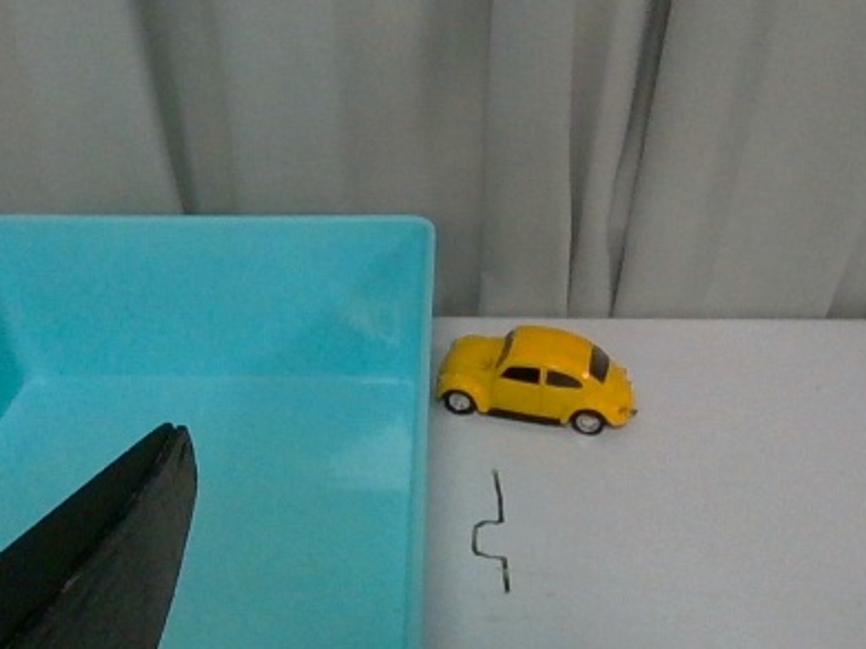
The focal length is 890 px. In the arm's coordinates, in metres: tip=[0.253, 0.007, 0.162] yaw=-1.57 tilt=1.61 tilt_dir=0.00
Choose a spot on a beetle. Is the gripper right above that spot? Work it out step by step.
Beetle: at (537, 382)
Where the gripper would land: below the image
Gap right in the image ≈ 0.039 m
Gap up in the image ≈ 0.293 m
Image right, in the arm's axes = (cos(yaw), sin(yaw)) = (cos(-1.57), sin(-1.57)) = (0.001, -1.000)
Image up, in the arm's axes = (-sin(yaw), cos(yaw)) = (1.000, 0.001)
Move = gap right · image right + gap up · image up = 0.039 · (0.001, -1.000) + 0.293 · (1.000, 0.001) = (0.293, -0.039) m
New position = tip + move = (0.253, 0.007) + (0.293, -0.039) = (0.546, -0.032) m
Length of the move = √(0.293² + (-0.039)²) = 0.296 m
Lined up (within 0.02 m)? 0.296 ≥ 0.02, so no
